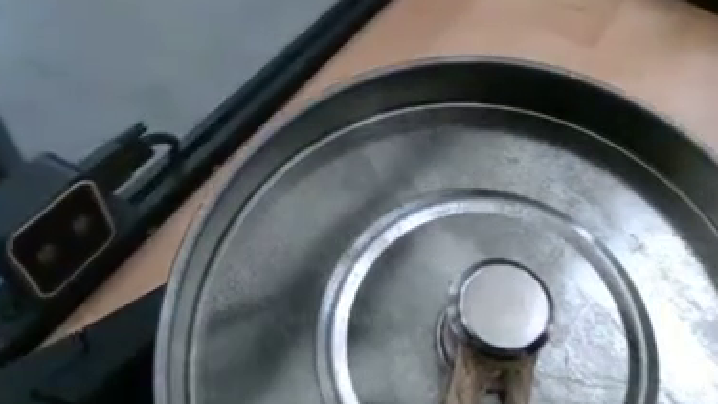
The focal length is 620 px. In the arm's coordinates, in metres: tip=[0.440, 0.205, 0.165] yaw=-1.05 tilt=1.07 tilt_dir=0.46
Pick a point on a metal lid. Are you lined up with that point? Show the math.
Metal lid: at (498, 313)
Where the gripper would land if lowered vertically: (469, 283)
Offset right in the image ~ -0.003 m
Offset up in the image ~ -0.021 m
Image right, in the arm's axes = (cos(yaw), sin(yaw)) = (cos(-1.05), sin(-1.05)) = (0.498, -0.867)
Image up, in the arm's axes = (-sin(yaw), cos(yaw)) = (0.867, 0.498)
Move = offset right * image right + offset up * image up = -0.003 * (0.498, -0.867) + (-0.021) * (0.867, 0.498) = (-0.020, -0.008) m
Target = tip + move = (0.440, 0.205) + (-0.020, -0.008) = (0.420, 0.197) m
Length of the move = sqrt((-0.020)**2 + (-0.008)**2) = 0.022 m
Lined up (within 0.02 m)? 0.022 >= 0.02, so no
